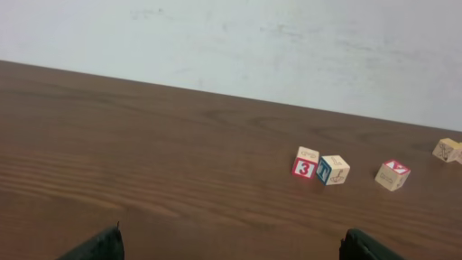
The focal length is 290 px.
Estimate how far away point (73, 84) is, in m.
0.547
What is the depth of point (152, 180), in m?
0.359
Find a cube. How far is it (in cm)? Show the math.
Location: (334, 167)
Edge pixels: (317, 170), (349, 170)
Size in the image = 349 - 317 = 32 px
Physical size ≈ 4.2 cm
Distance from the camera = focal length × physical size / size in the image = 290 × 4.2 / 32 = 38.1 cm
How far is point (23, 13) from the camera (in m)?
0.534
